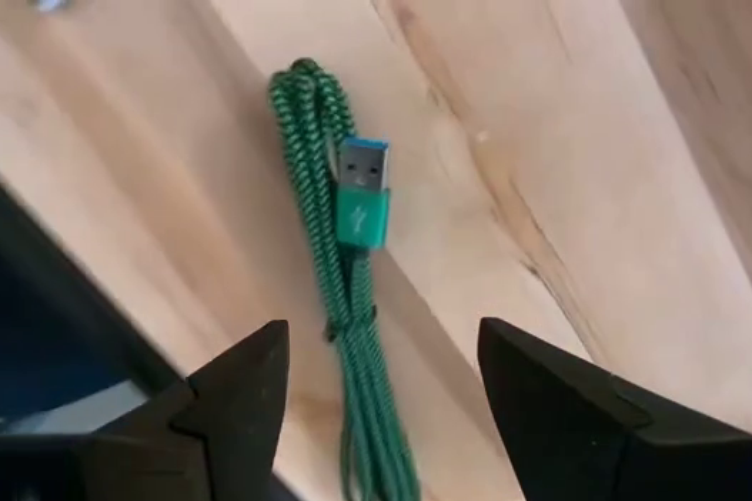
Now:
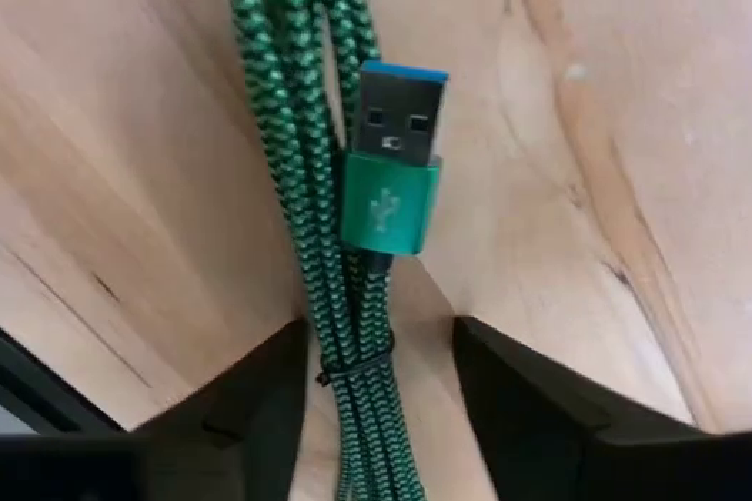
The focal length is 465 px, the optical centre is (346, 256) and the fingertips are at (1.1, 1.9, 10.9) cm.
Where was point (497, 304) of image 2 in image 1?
[447, 290]
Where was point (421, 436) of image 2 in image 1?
[404, 390]
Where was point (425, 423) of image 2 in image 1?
[407, 380]
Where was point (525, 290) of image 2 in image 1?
[465, 280]
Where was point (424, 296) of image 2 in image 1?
[401, 286]
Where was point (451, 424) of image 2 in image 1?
[424, 380]
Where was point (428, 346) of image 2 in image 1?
[406, 322]
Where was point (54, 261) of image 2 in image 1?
[163, 268]
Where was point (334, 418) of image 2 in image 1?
[340, 372]
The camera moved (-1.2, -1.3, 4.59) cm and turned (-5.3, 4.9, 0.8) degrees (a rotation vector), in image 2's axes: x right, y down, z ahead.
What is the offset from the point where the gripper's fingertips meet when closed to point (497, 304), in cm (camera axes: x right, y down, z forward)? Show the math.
Match in image 1: (447, 290)
Lens distortion: small
With the camera's turn undone = (447, 290) rotated by (5.3, -4.9, -0.8) degrees = (406, 246)
Parallax in x = 406 − 497 = -91 px
Pixels from centre = 406 − 346 = 60 px
Depth = (focal length × move right − pixels from centre × move ahead) ÷ parallax = (465 × (-1.2) − 60 × 4.59) ÷ (-91) = (-558 − 275.4) ÷ (-91) = -833.4 ÷ (-91) = 9.2 cm
Right of the camera = (x − centre x) × depth ÷ focal length = (497 − 346) × 9.2 ÷ 465 = 3.0 cm
Down from the camera = (y − centre y) × depth ÷ focal length = (304 − 256) × 9.2 ÷ 465 = 0.9 cm
From the fingertips = (right, down, depth) − fingertips = (3.0, 0.9, 9.2) − (1.1, 1.9, 10.9) = (1.9, -1.0, -1.7) cm
Between the fingers? maybe
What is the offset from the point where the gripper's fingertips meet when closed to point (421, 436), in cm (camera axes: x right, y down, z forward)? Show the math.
Match in image 1: (404, 390)
Lens distortion: small
With the camera's turn undone = (404, 390) rotated by (5.3, -4.9, -0.8) degrees = (365, 343)
Parallax in y = 343 − 436 = -93 px
Pixels from centre = 343 − 256 = 87 px
Depth = (focal length × move down − pixels from centre × move ahead) ÷ parallax = (465 × (-1.3) − 87 × 4.59) ÷ (-93) = (-604.5 − 399.33) ÷ (-93) = -1003.83 ÷ (-93) = 10.8 cm
Right of the camera = (x − centre x) × depth ÷ focal length = (421 − 346) × 10.8 ÷ 465 = 1.7 cm
Down from the camera = (y − centre y) × depth ÷ focal length = (436 − 256) × 10.8 ÷ 465 = 4.2 cm
From the fingertips = (right, down, depth) − fingertips = (1.7, 4.2, 10.8) − (1.1, 1.9, 10.9) = (0.6, 2.3, -0.1) cm
Between the fingers? no
